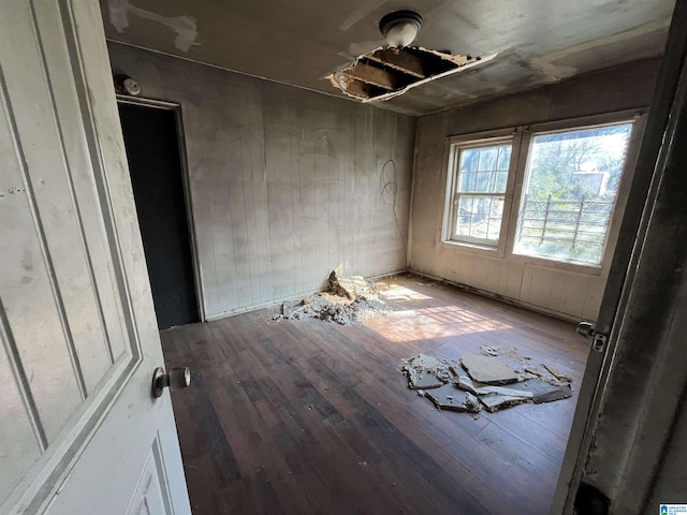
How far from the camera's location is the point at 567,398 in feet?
6.40

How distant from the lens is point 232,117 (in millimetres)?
2811

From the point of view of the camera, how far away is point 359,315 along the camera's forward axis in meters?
3.21

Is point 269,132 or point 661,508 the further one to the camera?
point 269,132

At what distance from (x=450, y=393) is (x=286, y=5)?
2.77 metres

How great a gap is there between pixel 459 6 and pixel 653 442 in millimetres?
2319

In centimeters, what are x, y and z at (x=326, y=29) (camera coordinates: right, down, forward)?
(-12, -162, 200)

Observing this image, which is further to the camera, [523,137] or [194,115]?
[523,137]

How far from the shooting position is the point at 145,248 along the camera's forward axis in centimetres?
264

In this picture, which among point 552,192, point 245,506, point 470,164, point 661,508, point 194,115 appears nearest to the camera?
point 661,508

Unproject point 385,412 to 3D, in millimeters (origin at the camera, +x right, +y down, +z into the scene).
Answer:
(273, 1000, 1816)

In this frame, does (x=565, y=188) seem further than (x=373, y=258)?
No

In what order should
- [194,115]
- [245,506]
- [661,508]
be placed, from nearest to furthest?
[661,508], [245,506], [194,115]

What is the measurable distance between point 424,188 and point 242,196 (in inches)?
109

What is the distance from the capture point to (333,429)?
168 cm

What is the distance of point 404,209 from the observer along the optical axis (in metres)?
4.61

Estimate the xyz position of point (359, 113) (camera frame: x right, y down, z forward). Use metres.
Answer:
(0.21, -1.91, 3.74)

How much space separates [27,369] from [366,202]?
397 cm

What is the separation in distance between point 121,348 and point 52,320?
212 mm

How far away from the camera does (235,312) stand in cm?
320

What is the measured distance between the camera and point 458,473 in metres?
1.43

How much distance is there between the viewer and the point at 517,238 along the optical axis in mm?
3469

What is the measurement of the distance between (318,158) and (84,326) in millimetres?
3319
